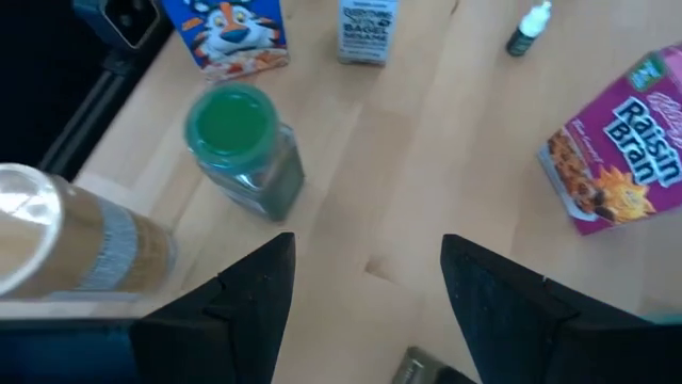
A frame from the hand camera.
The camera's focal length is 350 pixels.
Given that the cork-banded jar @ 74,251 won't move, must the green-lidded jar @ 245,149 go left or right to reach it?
left
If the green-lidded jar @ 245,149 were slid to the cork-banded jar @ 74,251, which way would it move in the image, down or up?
down
